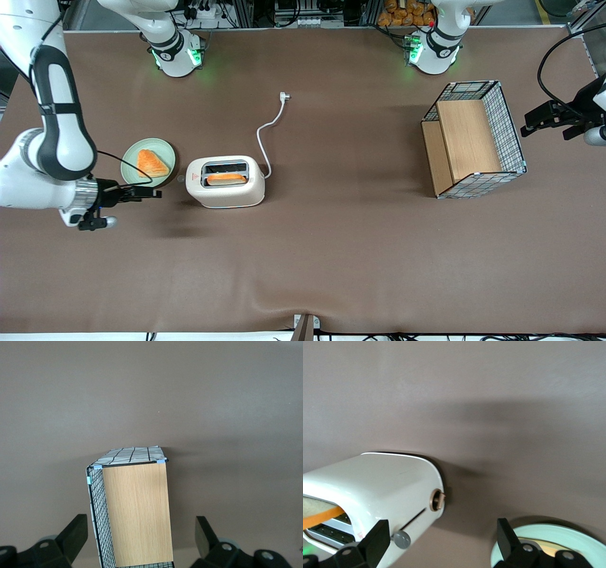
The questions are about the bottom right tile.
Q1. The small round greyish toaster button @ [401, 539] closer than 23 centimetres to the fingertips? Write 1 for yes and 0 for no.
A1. 1

